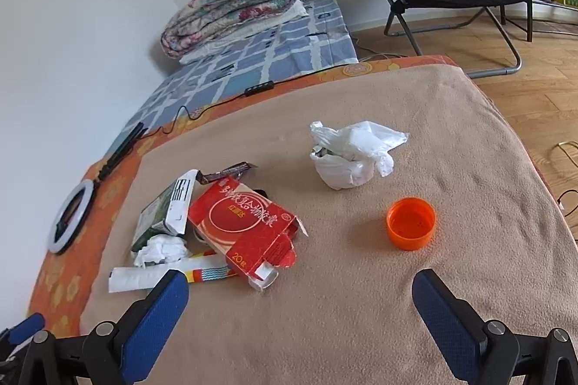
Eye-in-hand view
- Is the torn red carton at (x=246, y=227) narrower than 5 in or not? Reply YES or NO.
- YES
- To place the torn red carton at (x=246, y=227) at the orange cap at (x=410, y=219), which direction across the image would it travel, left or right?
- right
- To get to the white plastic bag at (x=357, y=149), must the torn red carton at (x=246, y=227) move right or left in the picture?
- right
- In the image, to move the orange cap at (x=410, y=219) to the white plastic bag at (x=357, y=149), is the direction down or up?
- up
